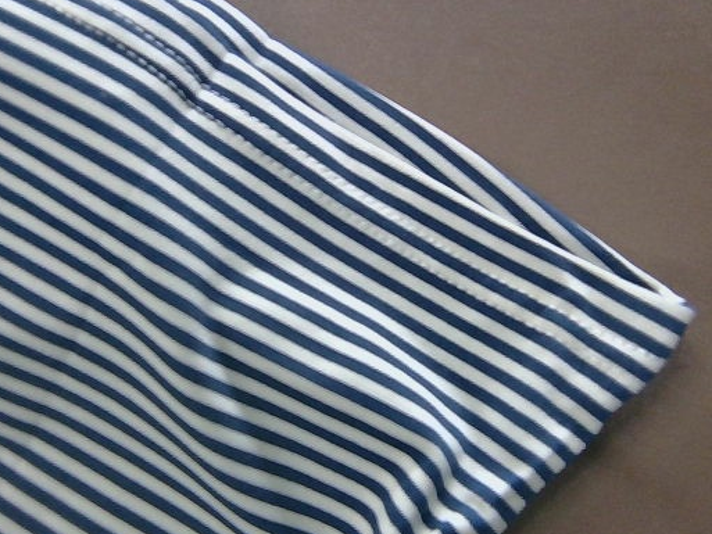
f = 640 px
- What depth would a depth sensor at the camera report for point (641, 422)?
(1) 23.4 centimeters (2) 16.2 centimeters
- (2) 16.2 centimeters
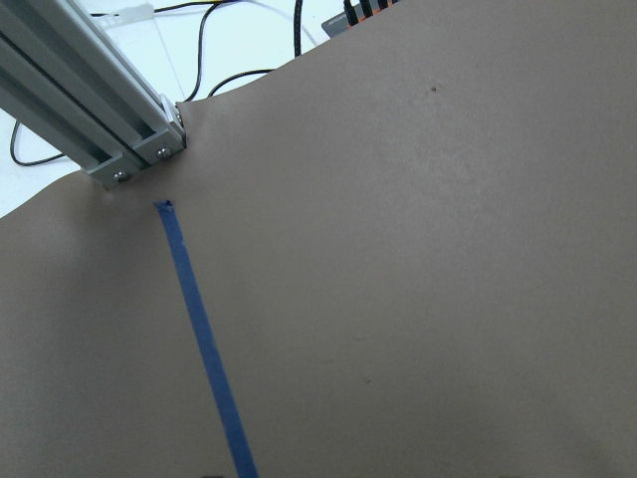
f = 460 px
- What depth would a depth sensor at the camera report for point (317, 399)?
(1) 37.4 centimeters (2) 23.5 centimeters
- (2) 23.5 centimeters
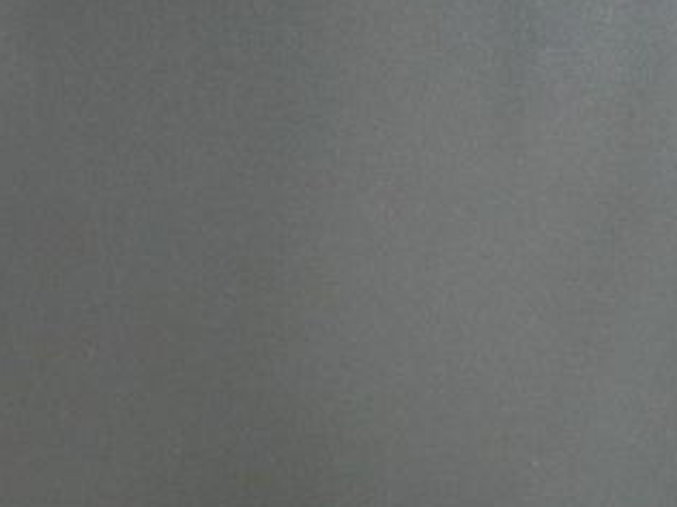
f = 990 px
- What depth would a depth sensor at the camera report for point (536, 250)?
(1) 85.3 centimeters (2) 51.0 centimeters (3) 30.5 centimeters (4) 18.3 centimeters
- (3) 30.5 centimeters
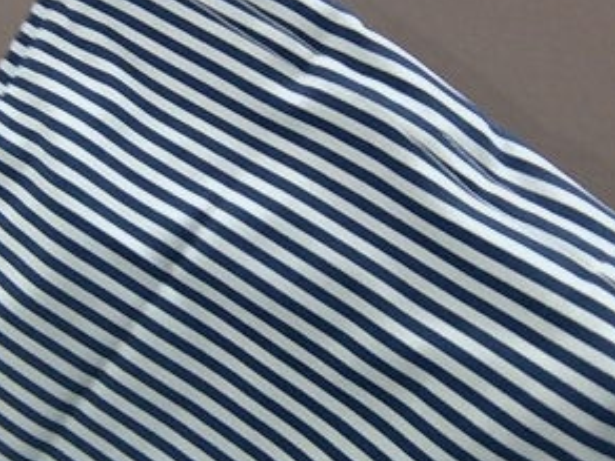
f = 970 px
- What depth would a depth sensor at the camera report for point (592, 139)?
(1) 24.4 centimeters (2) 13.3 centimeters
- (1) 24.4 centimeters
